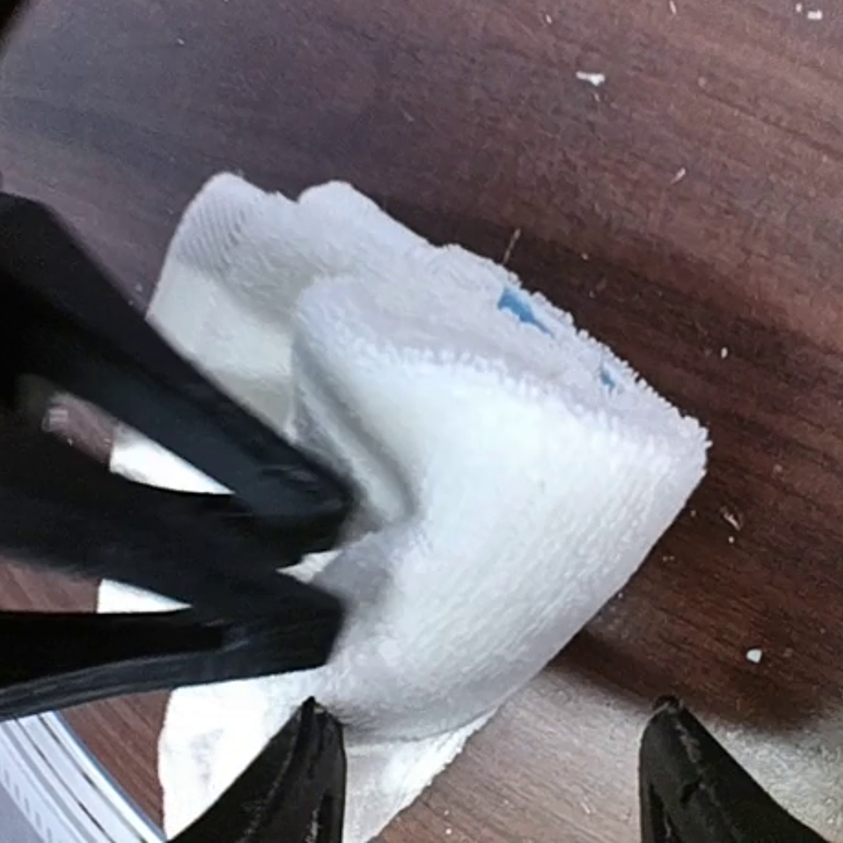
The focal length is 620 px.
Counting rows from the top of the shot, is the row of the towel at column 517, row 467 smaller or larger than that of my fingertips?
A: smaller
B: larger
A: smaller
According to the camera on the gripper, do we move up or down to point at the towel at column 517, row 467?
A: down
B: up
B: up
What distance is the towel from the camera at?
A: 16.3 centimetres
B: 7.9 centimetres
B: 7.9 centimetres
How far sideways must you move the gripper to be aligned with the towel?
0.3 centimetres right.
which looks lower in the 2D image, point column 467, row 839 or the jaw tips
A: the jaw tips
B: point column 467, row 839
B: point column 467, row 839
